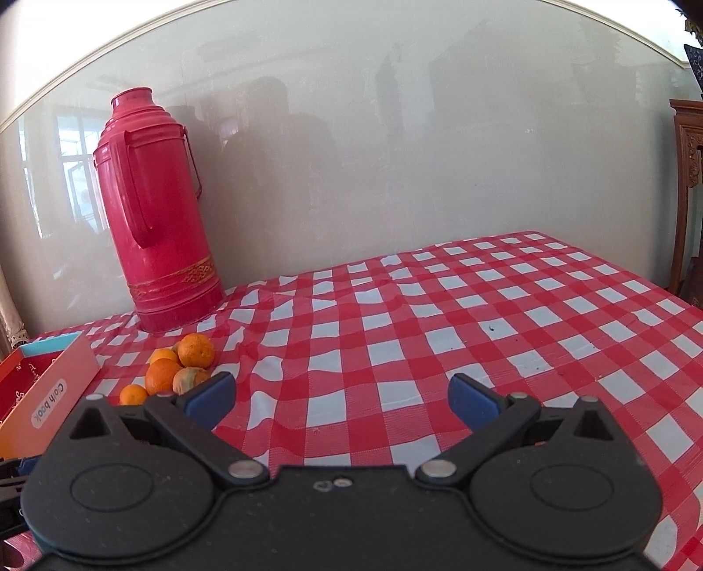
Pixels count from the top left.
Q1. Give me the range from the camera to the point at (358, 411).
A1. 23.0 centimetres

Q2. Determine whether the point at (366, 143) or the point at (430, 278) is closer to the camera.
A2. The point at (430, 278)

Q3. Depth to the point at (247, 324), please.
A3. 40.0 centimetres

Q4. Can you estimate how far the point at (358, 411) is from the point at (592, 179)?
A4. 73.0 centimetres

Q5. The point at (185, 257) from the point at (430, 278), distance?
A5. 34.1 centimetres

